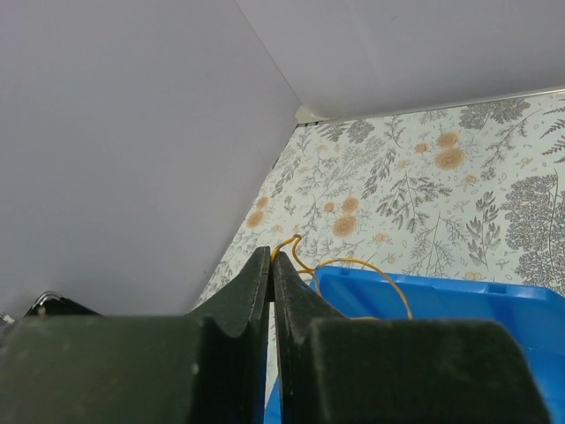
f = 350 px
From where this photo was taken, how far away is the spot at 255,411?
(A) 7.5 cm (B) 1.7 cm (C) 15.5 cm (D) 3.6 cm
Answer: (A) 7.5 cm
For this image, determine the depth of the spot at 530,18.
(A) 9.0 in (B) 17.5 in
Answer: (B) 17.5 in
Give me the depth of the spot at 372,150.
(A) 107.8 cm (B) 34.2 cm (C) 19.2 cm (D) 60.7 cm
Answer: (D) 60.7 cm
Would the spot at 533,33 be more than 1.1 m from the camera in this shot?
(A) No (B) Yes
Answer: (A) No
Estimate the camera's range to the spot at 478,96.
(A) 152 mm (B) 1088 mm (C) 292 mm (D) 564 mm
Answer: (D) 564 mm
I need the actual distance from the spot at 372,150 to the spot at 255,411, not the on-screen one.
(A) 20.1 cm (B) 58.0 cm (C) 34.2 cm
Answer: (B) 58.0 cm
